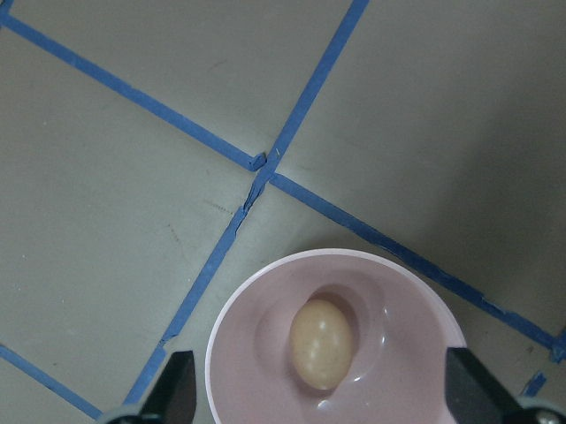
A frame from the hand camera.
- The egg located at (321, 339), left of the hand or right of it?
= right
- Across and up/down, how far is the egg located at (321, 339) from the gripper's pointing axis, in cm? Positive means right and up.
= [1.0, -3.2]
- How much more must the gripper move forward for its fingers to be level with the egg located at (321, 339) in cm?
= 9.3
